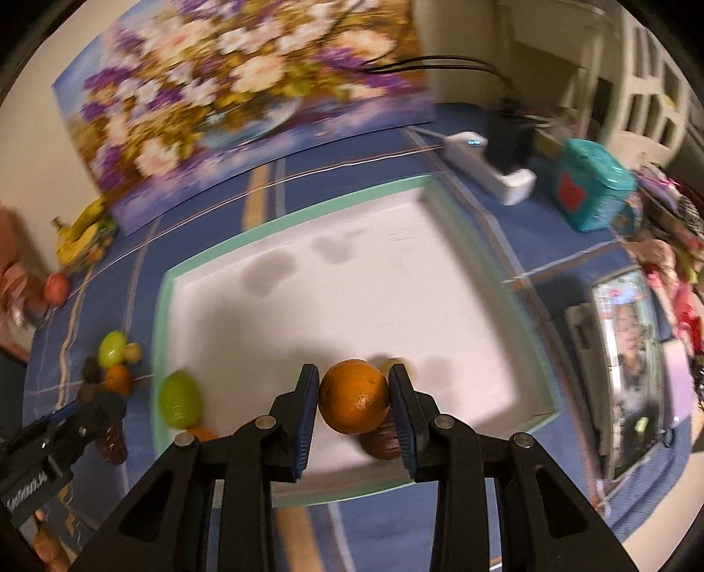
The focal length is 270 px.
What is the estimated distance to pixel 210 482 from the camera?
0.060 m

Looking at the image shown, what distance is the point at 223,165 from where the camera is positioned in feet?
1.125

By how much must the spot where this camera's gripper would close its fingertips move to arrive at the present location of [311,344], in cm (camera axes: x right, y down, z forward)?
(-3.1, -0.4, 7.5)

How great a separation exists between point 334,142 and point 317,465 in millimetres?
402

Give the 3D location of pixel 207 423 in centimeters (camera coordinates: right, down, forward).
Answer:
(-12.0, 10.1, 18.6)

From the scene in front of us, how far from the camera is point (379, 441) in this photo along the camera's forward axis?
139mm

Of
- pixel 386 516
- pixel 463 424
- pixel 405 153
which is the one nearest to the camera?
pixel 463 424

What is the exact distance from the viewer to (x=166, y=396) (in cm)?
16.8

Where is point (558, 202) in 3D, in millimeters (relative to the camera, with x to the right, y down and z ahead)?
(240, -115, 229)

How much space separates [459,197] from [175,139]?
1.328 feet

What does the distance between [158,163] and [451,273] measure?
44.4 centimetres

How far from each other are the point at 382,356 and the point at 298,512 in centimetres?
13.2

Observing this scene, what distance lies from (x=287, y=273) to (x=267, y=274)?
0.069 feet

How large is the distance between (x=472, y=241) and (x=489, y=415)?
0.433 feet

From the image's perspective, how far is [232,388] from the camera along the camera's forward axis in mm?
198

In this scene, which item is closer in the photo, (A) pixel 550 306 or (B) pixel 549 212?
(A) pixel 550 306

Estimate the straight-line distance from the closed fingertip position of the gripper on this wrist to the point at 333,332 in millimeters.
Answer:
79

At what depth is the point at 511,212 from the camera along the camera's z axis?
0.236 meters

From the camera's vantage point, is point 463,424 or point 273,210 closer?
point 463,424

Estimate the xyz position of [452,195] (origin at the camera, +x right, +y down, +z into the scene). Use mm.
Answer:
(110, -114, 259)

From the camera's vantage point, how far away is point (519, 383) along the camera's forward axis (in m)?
0.159

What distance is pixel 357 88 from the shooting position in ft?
0.969

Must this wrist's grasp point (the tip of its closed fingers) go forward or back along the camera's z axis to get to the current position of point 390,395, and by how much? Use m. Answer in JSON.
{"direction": "back", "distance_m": 0.022}

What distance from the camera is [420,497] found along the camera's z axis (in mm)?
140

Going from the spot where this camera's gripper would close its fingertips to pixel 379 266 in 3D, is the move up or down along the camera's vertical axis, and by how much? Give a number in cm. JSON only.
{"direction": "up", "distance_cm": 6.7}

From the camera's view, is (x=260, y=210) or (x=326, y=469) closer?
(x=326, y=469)

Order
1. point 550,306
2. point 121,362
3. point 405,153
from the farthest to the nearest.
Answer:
point 405,153, point 121,362, point 550,306
